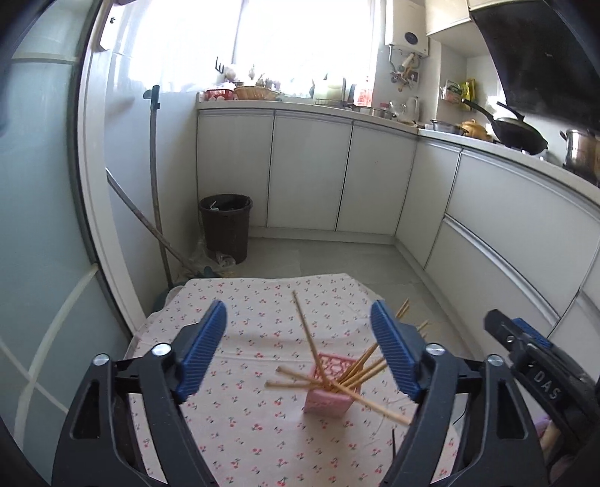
viewer distance to the cherry tablecloth located at column 240, row 321	0.48 meters
straight-line distance the cherry tablecloth located at column 240, row 321 to the pink basket located at column 330, row 390	0.27 meters
which farther the pink basket located at column 330, row 390 or the brown bin located at column 225, row 226	the brown bin
true distance the spot at column 128, row 132 to the brown bin located at column 225, row 226	0.60 meters
the spot at column 303, row 230 z-depth	1.36 meters
the spot at column 267, row 54 depth from viewpoint	1.29 meters
farther of the spot at column 174, row 326 and the spot at column 305, row 260	the spot at column 305, row 260
